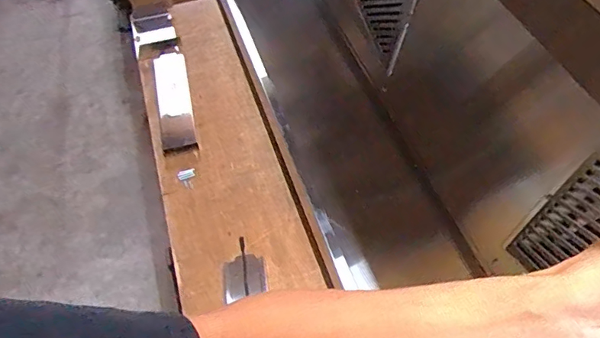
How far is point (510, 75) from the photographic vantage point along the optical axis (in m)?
1.376

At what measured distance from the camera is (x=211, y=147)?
3.340 feet

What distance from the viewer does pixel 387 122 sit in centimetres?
147.1

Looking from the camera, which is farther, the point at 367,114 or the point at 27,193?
the point at 27,193

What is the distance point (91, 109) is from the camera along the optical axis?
207.6cm

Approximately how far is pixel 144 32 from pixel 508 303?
46.63 inches

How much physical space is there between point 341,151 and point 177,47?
0.589 meters

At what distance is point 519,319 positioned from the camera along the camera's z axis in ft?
1.023

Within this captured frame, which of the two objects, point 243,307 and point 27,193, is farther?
point 27,193

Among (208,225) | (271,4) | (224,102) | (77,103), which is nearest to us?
(208,225)

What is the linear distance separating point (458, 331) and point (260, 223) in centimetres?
60.0

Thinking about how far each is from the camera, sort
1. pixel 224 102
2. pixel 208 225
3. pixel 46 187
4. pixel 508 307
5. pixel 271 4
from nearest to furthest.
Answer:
1. pixel 508 307
2. pixel 208 225
3. pixel 224 102
4. pixel 271 4
5. pixel 46 187

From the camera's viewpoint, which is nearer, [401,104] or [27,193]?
[401,104]

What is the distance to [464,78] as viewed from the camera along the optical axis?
1.408m

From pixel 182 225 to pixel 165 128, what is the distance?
253mm

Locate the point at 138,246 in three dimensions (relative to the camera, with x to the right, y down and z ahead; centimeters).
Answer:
(-57.1, 27.4, 171.2)

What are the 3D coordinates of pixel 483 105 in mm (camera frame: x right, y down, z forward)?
(546, -187, 1437)

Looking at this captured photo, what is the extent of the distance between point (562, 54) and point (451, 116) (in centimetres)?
35.4

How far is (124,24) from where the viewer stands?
2.235 meters

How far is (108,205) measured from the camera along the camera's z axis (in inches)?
69.55

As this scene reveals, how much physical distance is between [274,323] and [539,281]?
18.6 cm

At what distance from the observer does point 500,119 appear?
1451 millimetres

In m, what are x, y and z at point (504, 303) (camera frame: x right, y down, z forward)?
(0.135, 0.088, 0.319)
